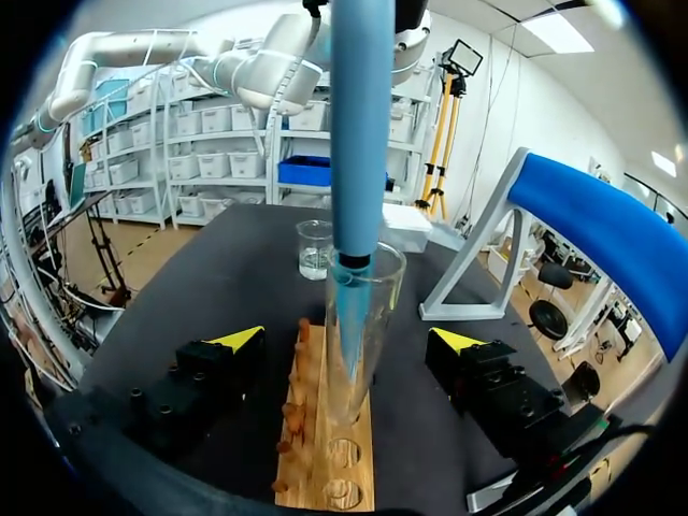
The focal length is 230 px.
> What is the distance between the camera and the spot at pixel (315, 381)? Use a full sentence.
The spot at pixel (315, 381) has a depth from the camera of 0.198 m.
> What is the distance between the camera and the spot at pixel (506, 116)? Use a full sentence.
The spot at pixel (506, 116) has a depth from the camera of 1.775 m.
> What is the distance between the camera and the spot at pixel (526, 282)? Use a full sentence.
The spot at pixel (526, 282) has a depth from the camera of 1.838 m.
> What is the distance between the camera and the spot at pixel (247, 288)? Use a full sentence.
The spot at pixel (247, 288) has a depth from the camera of 0.334 m.
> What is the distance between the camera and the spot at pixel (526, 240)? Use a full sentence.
The spot at pixel (526, 240) has a depth from the camera of 0.251 m.
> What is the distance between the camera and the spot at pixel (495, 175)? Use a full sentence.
The spot at pixel (495, 175) has a depth from the camera of 2.154 m.
